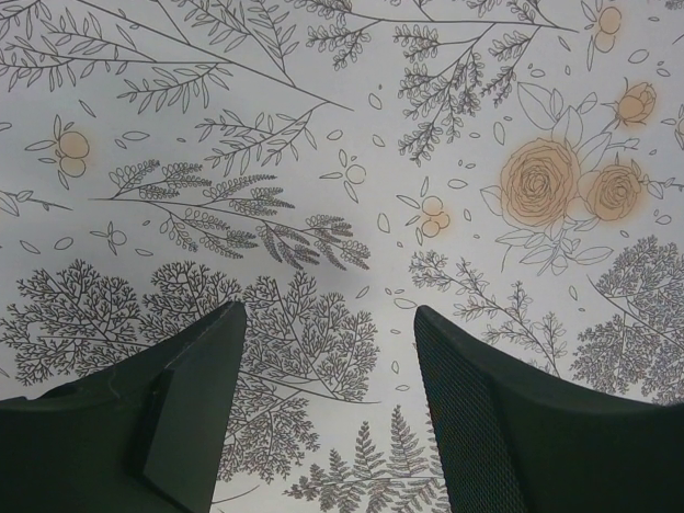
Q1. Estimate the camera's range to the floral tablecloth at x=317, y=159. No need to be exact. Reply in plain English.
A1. 172 millimetres from the camera.

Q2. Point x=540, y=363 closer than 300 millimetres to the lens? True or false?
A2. true

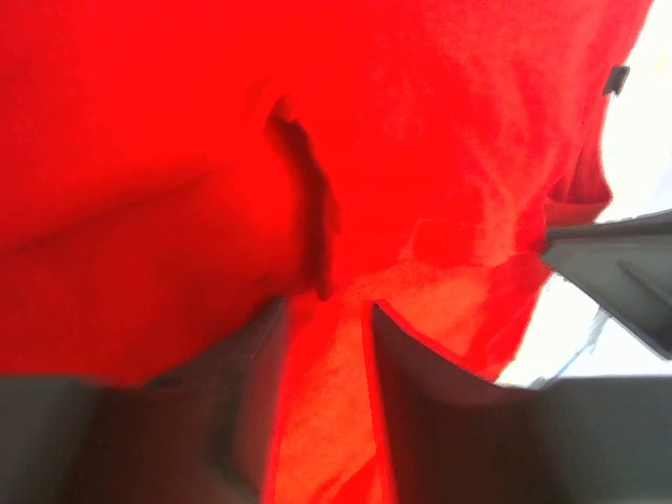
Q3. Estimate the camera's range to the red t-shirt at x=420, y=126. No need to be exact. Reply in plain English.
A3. 145 millimetres from the camera.

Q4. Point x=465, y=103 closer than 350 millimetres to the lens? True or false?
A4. true

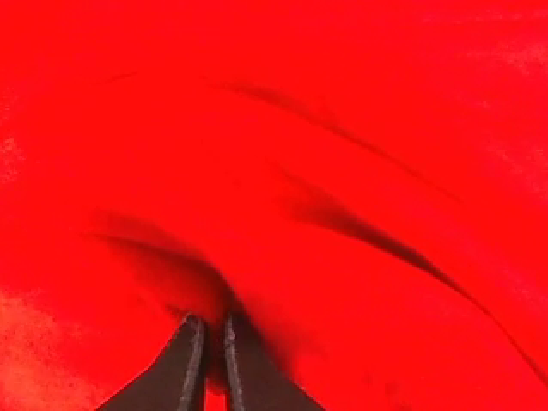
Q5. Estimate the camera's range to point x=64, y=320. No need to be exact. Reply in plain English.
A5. 160 millimetres from the camera.

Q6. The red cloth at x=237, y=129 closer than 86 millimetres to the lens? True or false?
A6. false

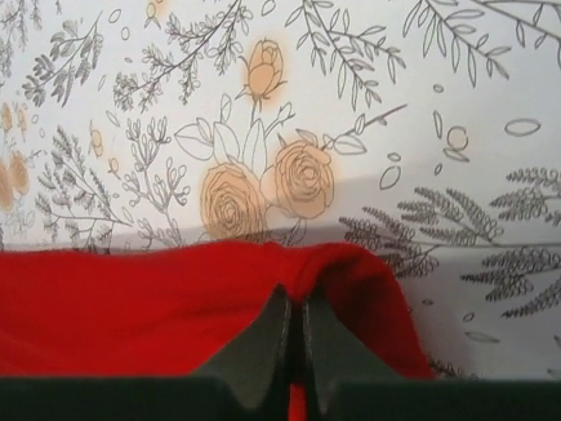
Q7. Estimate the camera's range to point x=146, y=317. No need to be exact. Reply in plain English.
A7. 252 millimetres from the camera.

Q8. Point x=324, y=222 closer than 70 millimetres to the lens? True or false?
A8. false

